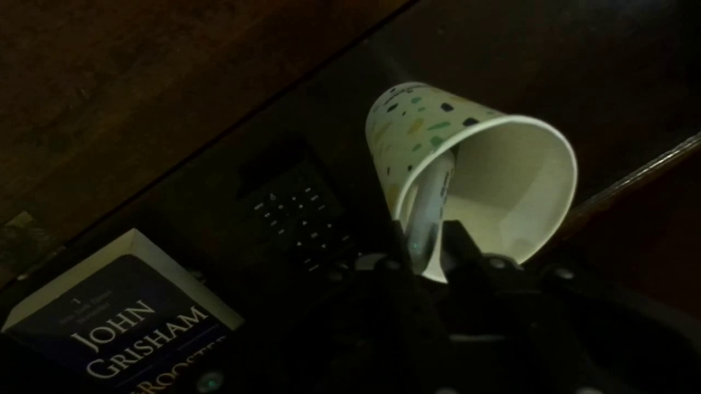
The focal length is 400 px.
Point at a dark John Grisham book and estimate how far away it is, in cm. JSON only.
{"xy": [125, 320], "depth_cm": 27.3}
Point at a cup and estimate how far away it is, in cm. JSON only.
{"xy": [515, 173], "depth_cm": 21.2}
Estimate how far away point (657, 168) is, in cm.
33.9
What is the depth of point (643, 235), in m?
0.317
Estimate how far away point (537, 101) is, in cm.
28.7
